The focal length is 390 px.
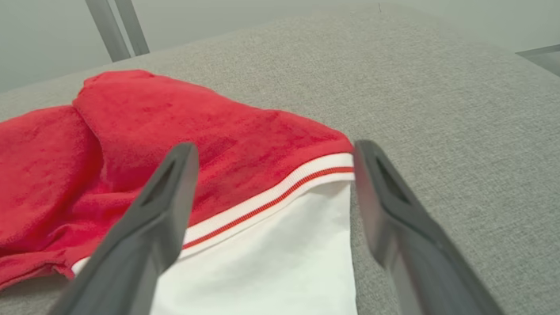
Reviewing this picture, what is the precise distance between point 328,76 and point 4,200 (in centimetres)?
26.3

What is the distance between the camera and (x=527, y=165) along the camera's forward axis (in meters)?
0.254

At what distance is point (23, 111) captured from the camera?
1.237 ft

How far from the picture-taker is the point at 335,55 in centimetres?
38.6

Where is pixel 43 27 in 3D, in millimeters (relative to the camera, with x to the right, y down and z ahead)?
(-442, -242, 689)

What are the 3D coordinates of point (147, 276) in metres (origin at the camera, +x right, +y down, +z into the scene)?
(-0.025, 0.023, 0.076)

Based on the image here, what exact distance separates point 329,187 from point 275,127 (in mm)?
46

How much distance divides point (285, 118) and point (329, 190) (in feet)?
0.159

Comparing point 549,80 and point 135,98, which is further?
point 549,80

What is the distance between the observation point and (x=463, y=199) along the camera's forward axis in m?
0.240

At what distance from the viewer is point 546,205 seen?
0.763ft

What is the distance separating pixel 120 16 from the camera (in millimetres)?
730

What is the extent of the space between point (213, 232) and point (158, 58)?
0.961 ft

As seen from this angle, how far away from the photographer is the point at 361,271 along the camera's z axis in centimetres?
21.3

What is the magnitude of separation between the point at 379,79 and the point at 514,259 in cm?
18.1

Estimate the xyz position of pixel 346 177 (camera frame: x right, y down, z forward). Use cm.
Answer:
(3.6, 1.1, 21.8)

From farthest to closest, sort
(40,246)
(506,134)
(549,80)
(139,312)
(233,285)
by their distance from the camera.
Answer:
1. (549,80)
2. (506,134)
3. (40,246)
4. (233,285)
5. (139,312)

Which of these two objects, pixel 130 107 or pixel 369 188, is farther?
pixel 130 107

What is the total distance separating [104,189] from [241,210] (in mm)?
87

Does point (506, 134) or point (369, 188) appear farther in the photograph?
point (506, 134)

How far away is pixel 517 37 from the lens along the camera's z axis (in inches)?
35.00

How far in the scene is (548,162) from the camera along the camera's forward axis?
0.255 metres

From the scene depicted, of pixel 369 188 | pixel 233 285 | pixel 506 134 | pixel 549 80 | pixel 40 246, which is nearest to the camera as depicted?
pixel 369 188
